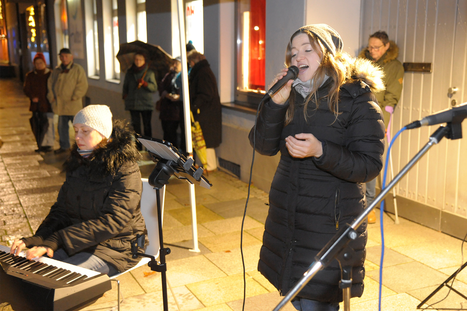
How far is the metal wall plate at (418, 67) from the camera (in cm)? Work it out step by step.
Endpoints: (403, 67), (431, 67)
True size ≈ 30.2 cm
Apparent size = 431 - 403 = 28 px
Focal length ≈ 460 px
Distance from the camera = focal length × true size / apparent size = 460 × 30.2 / 28 = 496.1 cm
